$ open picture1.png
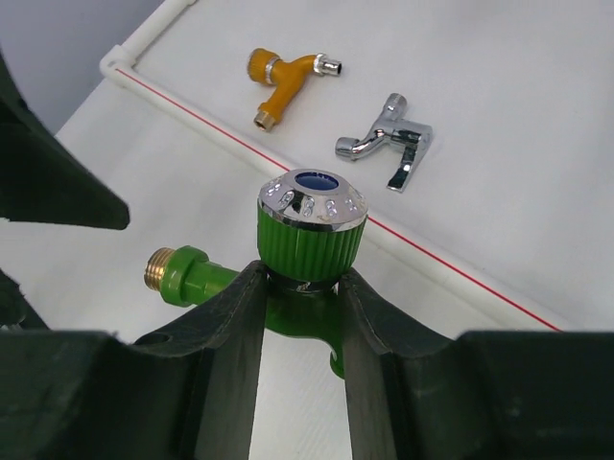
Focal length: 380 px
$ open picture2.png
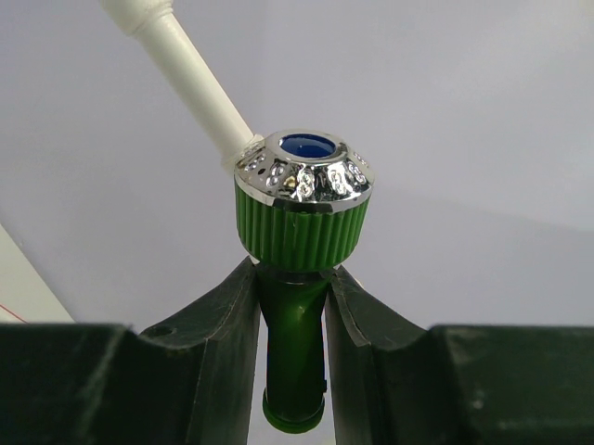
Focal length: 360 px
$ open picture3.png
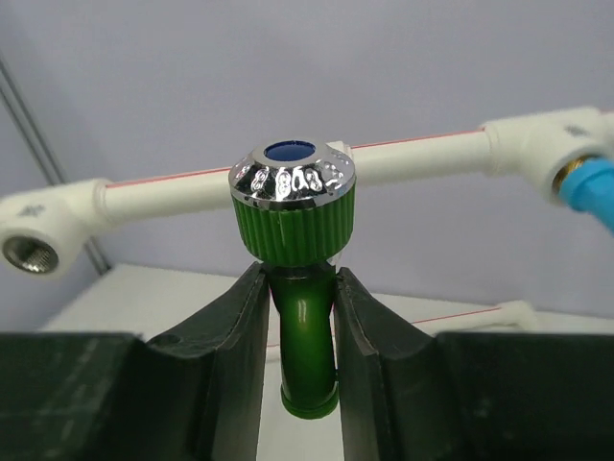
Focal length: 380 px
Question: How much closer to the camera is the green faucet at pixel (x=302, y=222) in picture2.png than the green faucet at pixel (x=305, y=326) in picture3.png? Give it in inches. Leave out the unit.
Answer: 1.1

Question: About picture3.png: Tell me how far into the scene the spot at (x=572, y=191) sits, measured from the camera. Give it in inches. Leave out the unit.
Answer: 7.6

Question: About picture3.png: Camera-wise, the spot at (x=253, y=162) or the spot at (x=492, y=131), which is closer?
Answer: spot at (x=253, y=162)

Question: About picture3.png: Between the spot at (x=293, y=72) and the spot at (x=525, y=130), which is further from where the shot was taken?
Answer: spot at (x=293, y=72)

